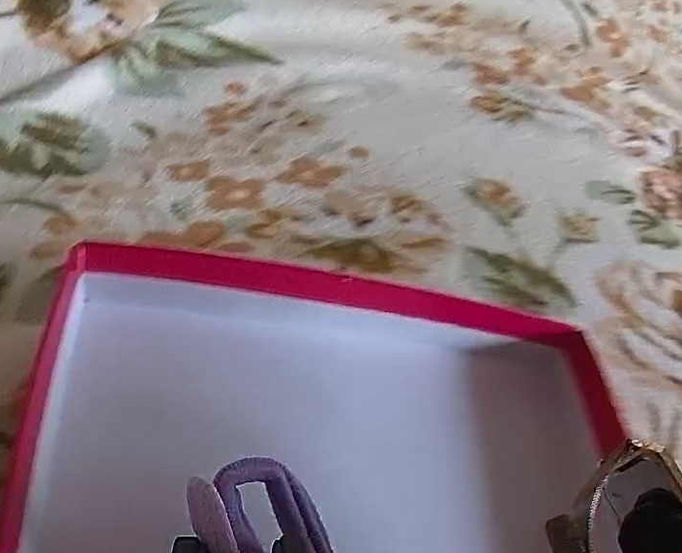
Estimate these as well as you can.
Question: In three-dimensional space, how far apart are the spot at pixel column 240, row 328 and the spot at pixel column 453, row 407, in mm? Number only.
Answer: 86

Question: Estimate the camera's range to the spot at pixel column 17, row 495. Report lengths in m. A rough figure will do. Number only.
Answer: 0.12

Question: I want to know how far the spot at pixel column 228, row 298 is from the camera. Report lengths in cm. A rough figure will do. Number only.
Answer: 21

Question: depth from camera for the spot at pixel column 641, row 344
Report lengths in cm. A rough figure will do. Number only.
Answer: 29

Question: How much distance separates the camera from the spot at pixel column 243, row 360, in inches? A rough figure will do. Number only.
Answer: 8

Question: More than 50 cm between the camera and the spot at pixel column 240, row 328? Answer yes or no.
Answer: No

